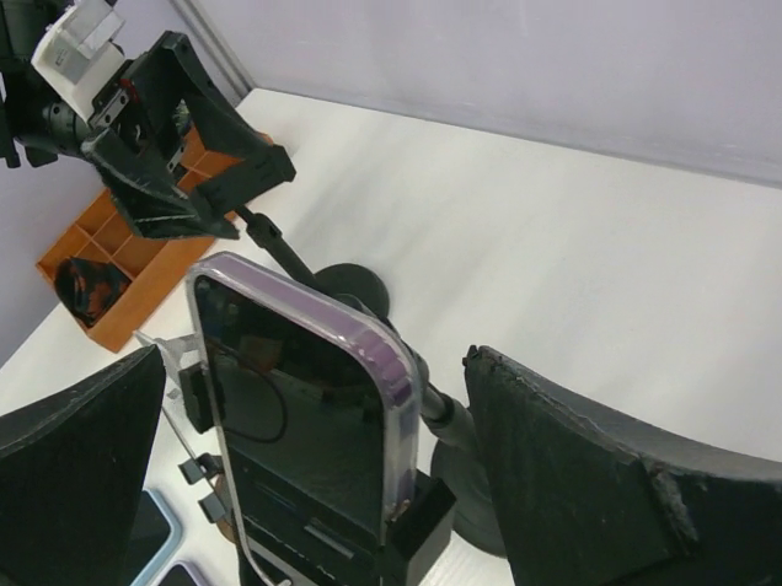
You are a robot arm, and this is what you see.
Tell the distance of the fingers tips to the phone at 312,375. Tell me briefly.
From the fingertips, the distance to the phone at 312,375 comes to 1.2 cm.
